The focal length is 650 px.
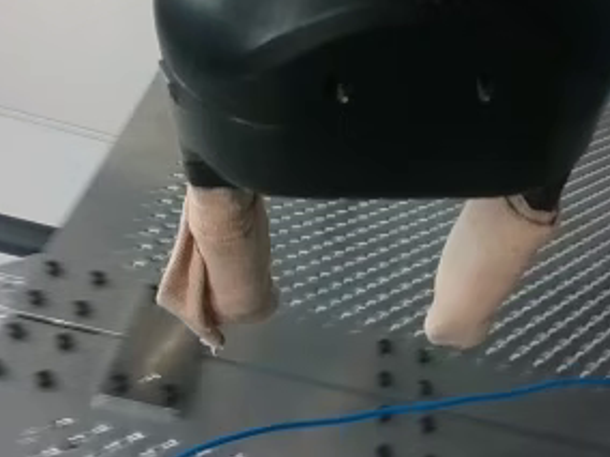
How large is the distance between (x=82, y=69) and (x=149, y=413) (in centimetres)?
118.2

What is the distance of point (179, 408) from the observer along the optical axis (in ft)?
1.29

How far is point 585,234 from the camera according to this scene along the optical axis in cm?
68.4

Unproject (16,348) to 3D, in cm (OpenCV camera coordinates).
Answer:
(-17.7, 7.4, 40.3)

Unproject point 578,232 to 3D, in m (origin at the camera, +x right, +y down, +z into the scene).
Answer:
(0.289, 0.005, 0.684)

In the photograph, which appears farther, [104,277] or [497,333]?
[497,333]

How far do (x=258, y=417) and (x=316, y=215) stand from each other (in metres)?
0.23

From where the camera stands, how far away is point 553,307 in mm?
572

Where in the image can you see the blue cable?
(458,402)

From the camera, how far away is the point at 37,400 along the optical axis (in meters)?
0.38

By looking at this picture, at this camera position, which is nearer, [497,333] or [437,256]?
[497,333]

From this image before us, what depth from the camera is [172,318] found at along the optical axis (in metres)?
0.45

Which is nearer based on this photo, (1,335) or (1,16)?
(1,335)

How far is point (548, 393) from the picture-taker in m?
0.49

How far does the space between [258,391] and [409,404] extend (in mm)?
106

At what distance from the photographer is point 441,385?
46.6 cm

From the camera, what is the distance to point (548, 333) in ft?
1.79

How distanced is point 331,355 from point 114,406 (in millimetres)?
153
